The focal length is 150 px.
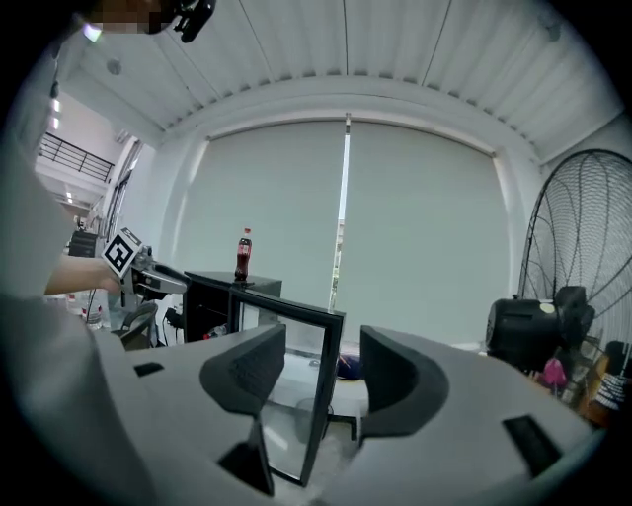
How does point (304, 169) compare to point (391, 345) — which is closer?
point (391, 345)

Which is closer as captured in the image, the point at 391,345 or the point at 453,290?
the point at 391,345

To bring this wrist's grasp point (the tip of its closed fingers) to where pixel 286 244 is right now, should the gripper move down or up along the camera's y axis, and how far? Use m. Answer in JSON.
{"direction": "up", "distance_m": 0.123}

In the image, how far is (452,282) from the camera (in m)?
0.92

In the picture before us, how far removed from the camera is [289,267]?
3.628 ft

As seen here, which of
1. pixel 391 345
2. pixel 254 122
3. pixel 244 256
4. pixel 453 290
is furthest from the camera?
pixel 254 122

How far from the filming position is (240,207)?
1206mm

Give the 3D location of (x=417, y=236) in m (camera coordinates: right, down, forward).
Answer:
(0.717, -0.126, 0.985)

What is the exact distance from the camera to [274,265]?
3.683 feet

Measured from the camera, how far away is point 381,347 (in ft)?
0.26

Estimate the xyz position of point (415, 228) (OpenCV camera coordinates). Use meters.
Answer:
(0.707, -0.186, 0.992)

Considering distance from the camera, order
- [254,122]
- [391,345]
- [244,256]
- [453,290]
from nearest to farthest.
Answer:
[391,345]
[244,256]
[453,290]
[254,122]

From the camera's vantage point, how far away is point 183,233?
128.7cm

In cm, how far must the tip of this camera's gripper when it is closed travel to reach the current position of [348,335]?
106.2

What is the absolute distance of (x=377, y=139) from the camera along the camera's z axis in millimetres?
1090

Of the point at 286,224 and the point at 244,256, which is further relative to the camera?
the point at 286,224

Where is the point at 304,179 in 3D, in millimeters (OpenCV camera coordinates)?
(-128, -613, 1149)

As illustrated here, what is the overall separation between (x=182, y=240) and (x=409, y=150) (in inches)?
95.59

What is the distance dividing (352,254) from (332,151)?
90.4 cm

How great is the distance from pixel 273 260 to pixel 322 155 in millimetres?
978

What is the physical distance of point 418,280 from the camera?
3.149ft

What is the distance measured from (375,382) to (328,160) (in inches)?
54.11

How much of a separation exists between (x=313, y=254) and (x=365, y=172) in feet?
2.55

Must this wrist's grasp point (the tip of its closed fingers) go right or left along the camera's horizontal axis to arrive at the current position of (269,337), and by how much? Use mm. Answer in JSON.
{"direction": "left", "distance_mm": 28}

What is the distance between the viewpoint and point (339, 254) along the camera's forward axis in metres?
1.06

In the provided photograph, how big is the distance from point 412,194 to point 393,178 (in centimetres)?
19.4

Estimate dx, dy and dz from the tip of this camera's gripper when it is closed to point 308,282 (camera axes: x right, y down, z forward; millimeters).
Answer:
(-78, 156, 973)
